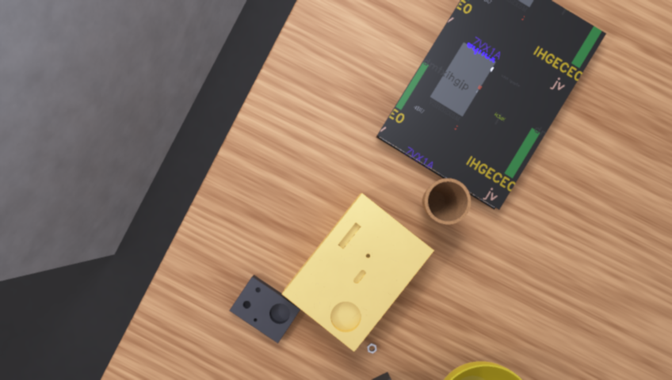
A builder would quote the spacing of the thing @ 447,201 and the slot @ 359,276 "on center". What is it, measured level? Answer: about 12 cm
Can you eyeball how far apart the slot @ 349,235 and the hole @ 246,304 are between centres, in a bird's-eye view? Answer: about 14 cm
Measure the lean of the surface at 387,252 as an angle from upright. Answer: about 90°
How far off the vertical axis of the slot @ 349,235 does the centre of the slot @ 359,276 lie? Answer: about 4 cm
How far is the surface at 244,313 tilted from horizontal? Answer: about 1°
